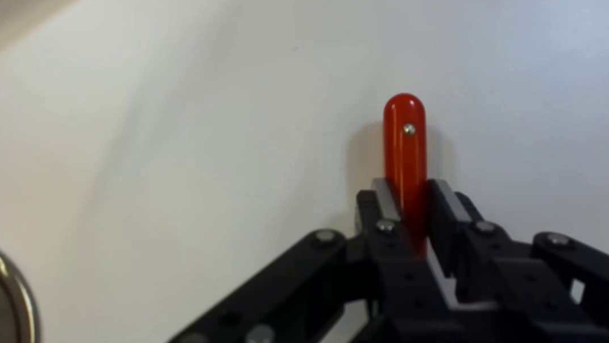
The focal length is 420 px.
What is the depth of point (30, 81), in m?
0.194
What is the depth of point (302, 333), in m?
0.109
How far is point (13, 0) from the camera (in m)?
0.202
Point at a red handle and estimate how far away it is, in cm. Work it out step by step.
Location: (406, 146)
Endpoints: (385, 175), (426, 173)
Size in pixels = √((426 - 385)² + (175 - 173)²) = 41 px
True size ≈ 1.6 cm
Distance from the camera = focal length · true size / size in pixels = 420 · 1.6 / 41 = 16.4 cm
